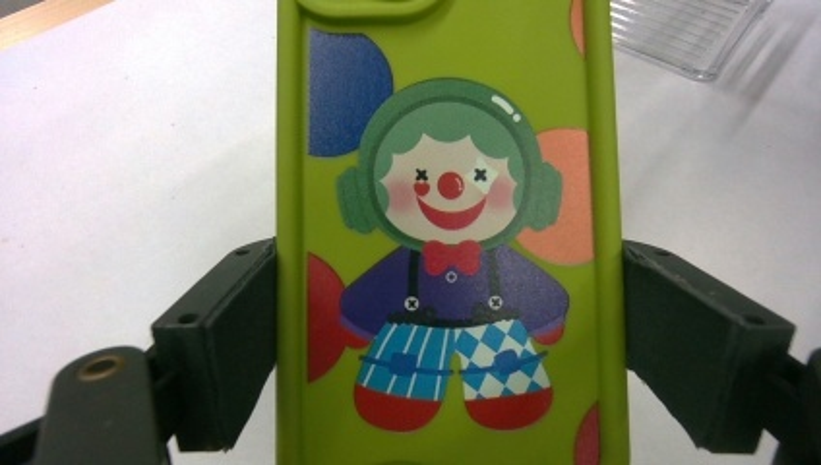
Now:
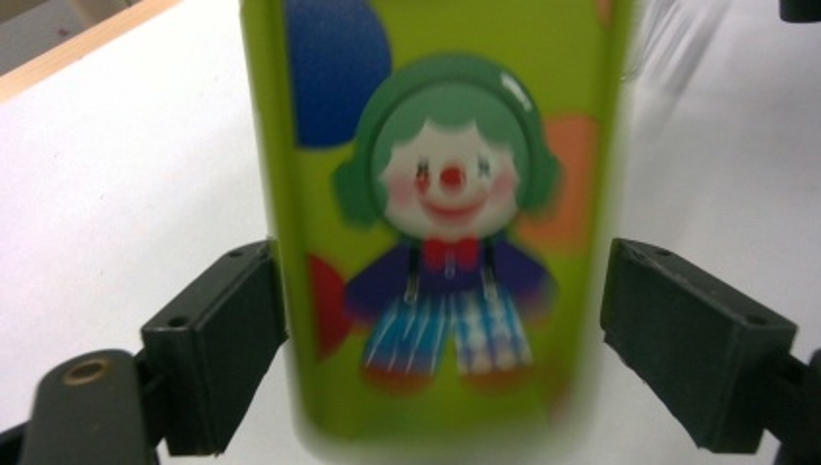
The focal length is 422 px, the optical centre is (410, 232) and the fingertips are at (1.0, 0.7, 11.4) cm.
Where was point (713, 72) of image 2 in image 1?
[792, 85]
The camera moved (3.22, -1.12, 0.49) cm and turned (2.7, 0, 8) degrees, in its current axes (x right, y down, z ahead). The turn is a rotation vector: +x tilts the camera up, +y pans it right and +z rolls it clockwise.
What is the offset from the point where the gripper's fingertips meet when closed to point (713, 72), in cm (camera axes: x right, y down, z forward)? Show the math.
Same point in image 1: (792, 85)
Lens distortion: small
Corrected for the turn = (792, 85) rotated by (-2.7, 0, -8) degrees = (763, 56)
Parallax in x = 763 - 713 = 50 px
Pixels from centre = 763 - 410 = 353 px
Depth = (focal length * move right - pixels from centre * move ahead) / parallax = (422 * 3.22 - 353 * 0.49) / 50 = (1358.84 - 172.97) / 50 = 1185.87 / 50 = 23.7 cm
Right of the camera ~ 17.2 cm
Down from the camera ~ -9.2 cm
Offset = (right, down, depth) - fingertips = (17.2, -9.2, 23.7) - (1.0, 0.7, 11.4) = (16.2, -9.9, 12.3) cm
Would the fingertips close on that exact spot? no
